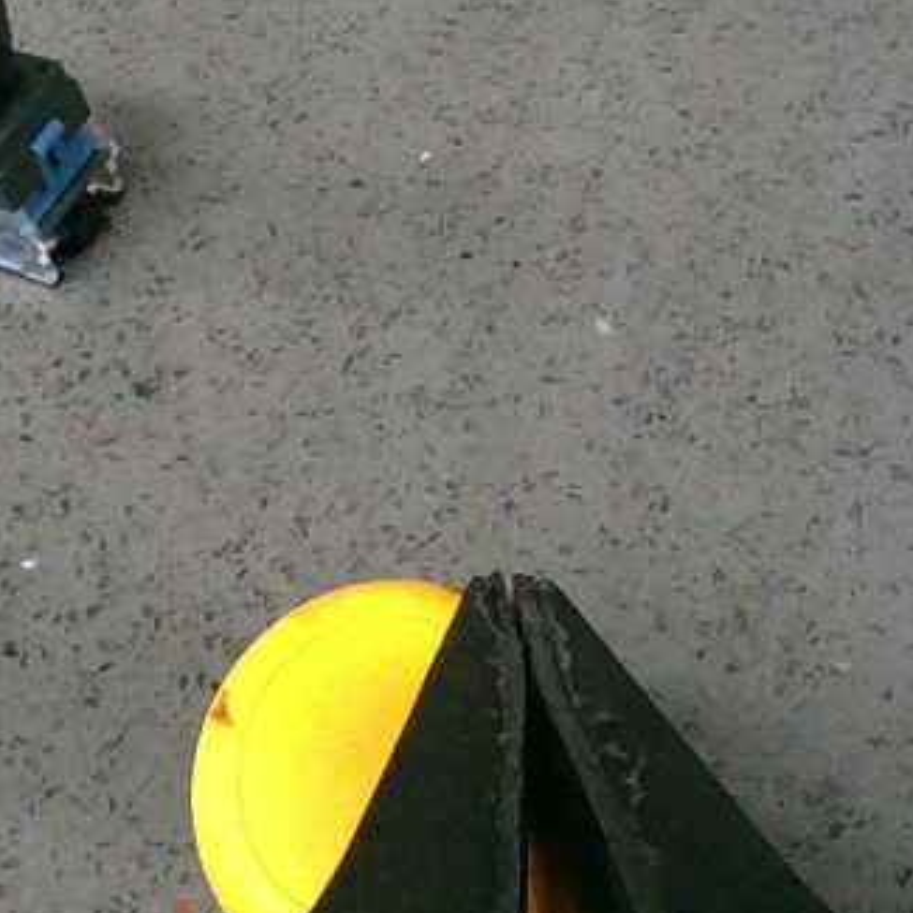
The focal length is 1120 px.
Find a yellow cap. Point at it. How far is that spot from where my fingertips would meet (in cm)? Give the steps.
Where the fingertips would meet: pixel (468, 613), depth ~ 10.0 cm
Yellow cap: pixel (327, 771), depth ~ 10.1 cm
Forward = object depth - fingertip depth = 10.1 - 10.0 = 0.1 cm
Right of the fingertips ~ -1.3 cm
Down from the fingertips ~ 1.4 cm
Distance = sqrt(forward**2 + right**2 + down**2) = sqrt(0.1**2 + (-1.3)**2 + 1.4**2) = 1.9 cm
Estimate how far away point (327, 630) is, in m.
0.11
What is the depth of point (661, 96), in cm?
24.9
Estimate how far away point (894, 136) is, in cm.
23.6
